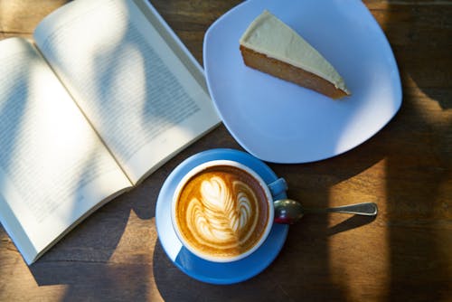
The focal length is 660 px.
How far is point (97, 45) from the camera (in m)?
0.73
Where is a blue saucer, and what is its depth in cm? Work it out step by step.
Pixel: (197, 262)
Endpoints: (189, 157), (236, 282)
Size in pixels = √((236 - 189)² + (282 - 157)²) = 134 px
Real size ≈ 13.8 cm
Depth = focal length × real size / size in pixels = 660 × 13.8 / 134 = 68.0 cm
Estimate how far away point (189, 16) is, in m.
0.75
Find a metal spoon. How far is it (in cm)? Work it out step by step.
Pixel: (297, 211)
Endpoints: (275, 212), (377, 208)
Size in pixels = √((377 - 275)² + (212 - 208)²) = 102 px
Real size ≈ 10.5 cm
Depth = focal length × real size / size in pixels = 660 × 10.5 / 102 = 67.9 cm
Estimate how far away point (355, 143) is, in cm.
69.4
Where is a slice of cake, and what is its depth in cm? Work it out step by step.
Pixel: (288, 57)
Endpoints: (246, 30), (349, 94)
Size in pixels = √((349 - 246)² + (94 - 30)²) = 121 px
Real size ≈ 13.1 cm
Depth = focal length × real size / size in pixels = 660 × 13.1 / 121 = 71.5 cm
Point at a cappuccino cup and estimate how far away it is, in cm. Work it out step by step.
Pixel: (222, 211)
Endpoints: (171, 218), (272, 203)
Size in pixels = √((272 - 171)² + (218 - 203)²) = 102 px
Real size ≈ 10.3 cm
Depth = focal length × real size / size in pixels = 660 × 10.3 / 102 = 66.6 cm
